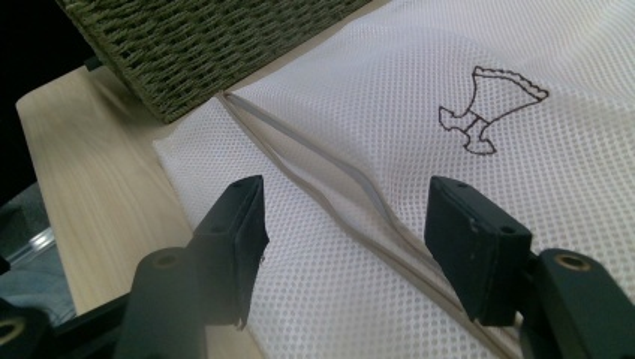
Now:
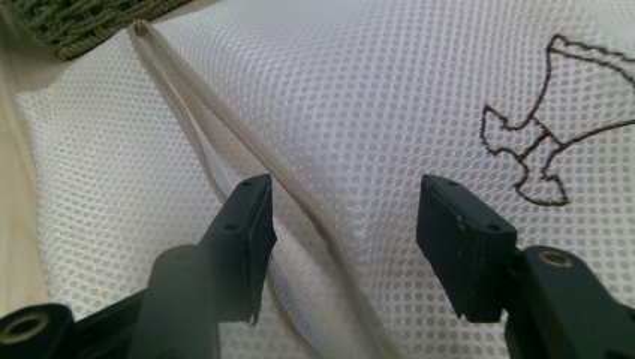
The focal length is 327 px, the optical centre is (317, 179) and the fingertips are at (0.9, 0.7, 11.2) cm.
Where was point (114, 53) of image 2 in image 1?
[210, 110]
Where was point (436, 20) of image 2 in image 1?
[405, 66]
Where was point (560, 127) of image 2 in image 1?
[486, 114]
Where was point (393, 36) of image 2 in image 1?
[381, 77]
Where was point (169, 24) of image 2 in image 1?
[242, 91]
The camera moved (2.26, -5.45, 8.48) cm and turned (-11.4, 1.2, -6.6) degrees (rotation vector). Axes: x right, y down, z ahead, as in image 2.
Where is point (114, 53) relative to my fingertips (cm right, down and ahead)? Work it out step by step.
In image 1: (210, 110)
Lens distortion: small
Corrected for the turn = (210, 110) rotated by (11.4, -1.2, 6.6) degrees = (208, 24)
Shift in x = 208 - 114 = 94 px
Pixels from centre = 208 - 317 = -109 px
Depth = (focal length * move right - pixels from centre * move ahead) / shift = (327 * 2.26 - (-109) * 8.48) / 94 = (739.02 - (-924.32)) / 94 = 1663.34 / 94 = 17.7 cm
Right of the camera = (x - centre x) * depth / focal length = (114 - 317) * 17.7 / 327 = -11.0 cm
Down from the camera = (y - centre y) * depth / focal length = (53 - 179) * 17.7 / 327 = -6.8 cm
Offset = (right, down, depth) - fingertips = (-11.0, -6.8, 17.7) - (0.9, 0.7, 11.2) = (-11.9, -7.5, 6.5) cm
Between the fingers? no
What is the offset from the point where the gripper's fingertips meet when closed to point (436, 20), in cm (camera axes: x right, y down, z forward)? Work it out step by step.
In image 1: (405, 66)
Lens distortion: small, but the parallax is too slight for a reliable depth
Estimated depth ~ 14.8 cm
Right of the camera ~ 5.5 cm
Down from the camera ~ -7.3 cm
Offset = (right, down, depth) - fingertips = (5.5, -7.3, 14.8) - (0.9, 0.7, 11.2) = (4.6, -8.0, 3.6) cm
Between the fingers? no
